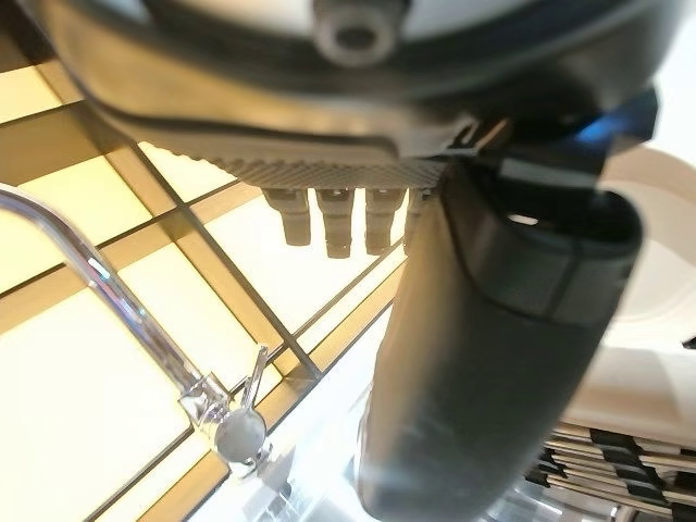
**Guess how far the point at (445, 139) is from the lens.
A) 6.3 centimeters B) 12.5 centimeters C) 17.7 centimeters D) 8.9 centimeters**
A

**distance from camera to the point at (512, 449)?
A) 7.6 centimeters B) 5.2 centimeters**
A

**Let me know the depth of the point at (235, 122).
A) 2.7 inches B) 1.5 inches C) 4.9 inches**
A

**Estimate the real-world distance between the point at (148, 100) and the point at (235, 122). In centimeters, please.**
1.5 centimeters

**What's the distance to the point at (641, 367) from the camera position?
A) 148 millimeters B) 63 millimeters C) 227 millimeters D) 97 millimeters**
A

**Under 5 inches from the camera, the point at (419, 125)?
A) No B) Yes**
B

